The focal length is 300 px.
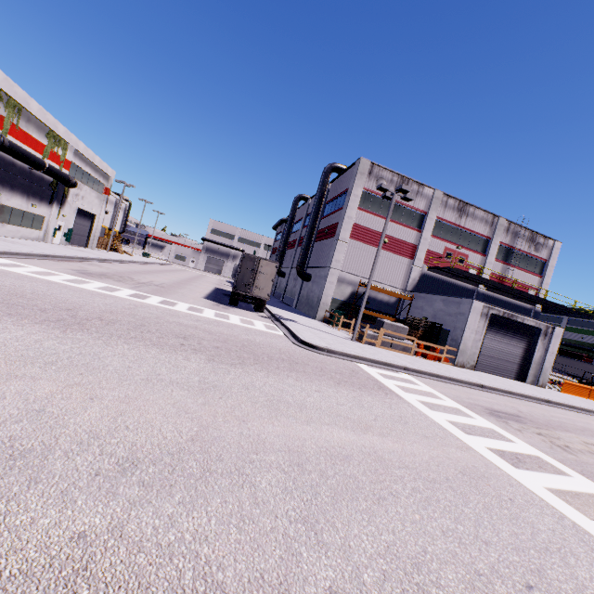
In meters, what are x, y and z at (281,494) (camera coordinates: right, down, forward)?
(-0.19, 2.49, 3.76)

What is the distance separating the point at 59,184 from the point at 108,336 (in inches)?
1220

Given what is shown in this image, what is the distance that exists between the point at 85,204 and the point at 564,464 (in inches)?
1795

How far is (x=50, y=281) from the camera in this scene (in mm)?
12617

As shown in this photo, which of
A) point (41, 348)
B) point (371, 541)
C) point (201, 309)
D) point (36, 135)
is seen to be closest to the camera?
point (371, 541)

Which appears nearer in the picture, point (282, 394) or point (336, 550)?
point (336, 550)

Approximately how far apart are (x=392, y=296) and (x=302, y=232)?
18167mm

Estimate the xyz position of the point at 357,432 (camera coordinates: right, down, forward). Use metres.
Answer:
(1.28, 2.83, 6.23)

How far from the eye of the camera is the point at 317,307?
2666cm

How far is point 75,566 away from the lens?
2.32m

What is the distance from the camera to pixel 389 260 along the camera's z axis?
2797 cm

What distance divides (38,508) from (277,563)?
7.36 ft

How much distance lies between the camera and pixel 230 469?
13.0ft

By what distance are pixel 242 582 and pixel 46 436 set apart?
2.88 metres

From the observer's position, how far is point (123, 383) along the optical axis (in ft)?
18.0

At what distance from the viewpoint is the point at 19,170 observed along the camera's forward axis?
78.8 ft

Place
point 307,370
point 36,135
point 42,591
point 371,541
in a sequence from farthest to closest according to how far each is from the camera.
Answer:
point 36,135, point 307,370, point 371,541, point 42,591

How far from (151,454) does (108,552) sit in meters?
1.37

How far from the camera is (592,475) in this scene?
7574 mm

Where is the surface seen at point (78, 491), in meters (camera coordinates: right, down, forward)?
(-2.19, 1.95, 2.98)

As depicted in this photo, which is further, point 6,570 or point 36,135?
point 36,135

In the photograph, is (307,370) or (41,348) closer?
(41,348)

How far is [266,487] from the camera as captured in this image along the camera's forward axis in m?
3.80
